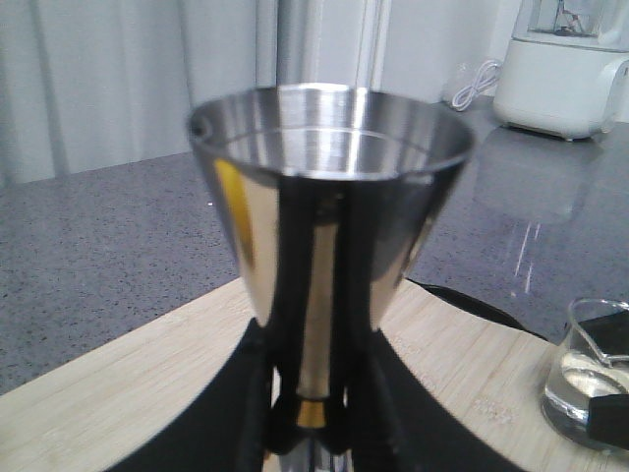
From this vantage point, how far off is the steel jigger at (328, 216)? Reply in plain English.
The camera is separated from the steel jigger at (328, 216) by 6.8 cm.
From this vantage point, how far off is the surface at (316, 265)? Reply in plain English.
The camera is separated from the surface at (316, 265) by 7.4 cm.
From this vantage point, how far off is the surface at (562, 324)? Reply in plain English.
The camera is separated from the surface at (562, 324) by 36.9 cm.
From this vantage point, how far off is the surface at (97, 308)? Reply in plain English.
The camera is separated from the surface at (97, 308) by 33.9 cm.
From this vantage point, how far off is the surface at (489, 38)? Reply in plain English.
The camera is separated from the surface at (489, 38) by 119.9 cm.
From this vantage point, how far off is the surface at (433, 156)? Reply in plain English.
The camera is separated from the surface at (433, 156) by 9.5 cm.
